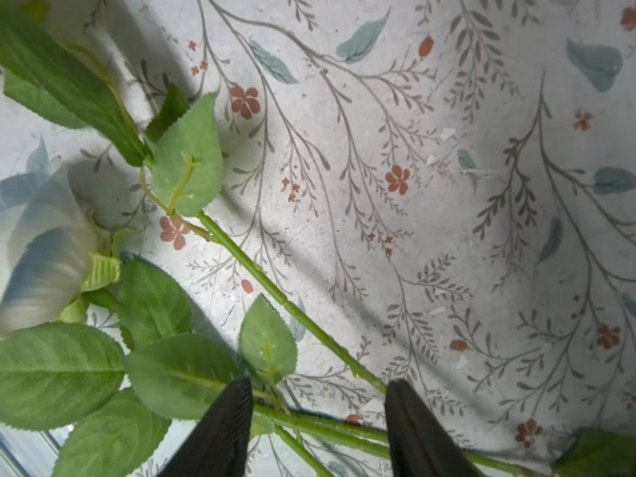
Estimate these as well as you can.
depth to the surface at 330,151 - 16 centimeters
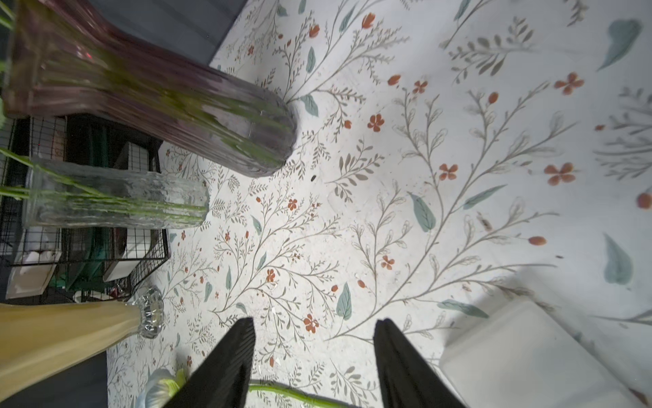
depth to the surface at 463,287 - 18 centimeters
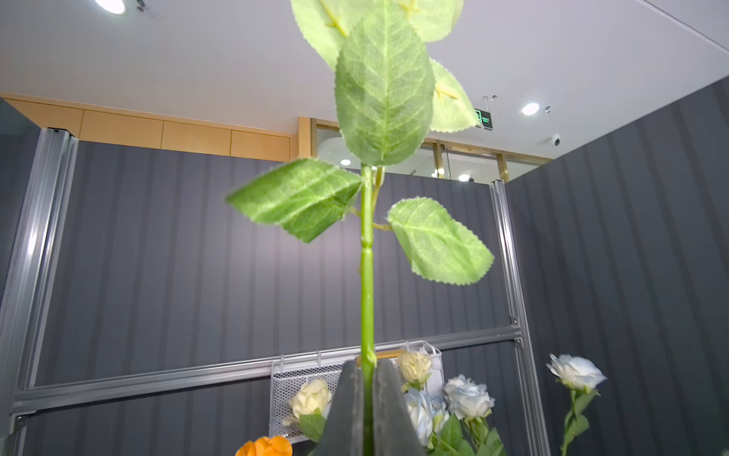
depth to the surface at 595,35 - 149 centimeters
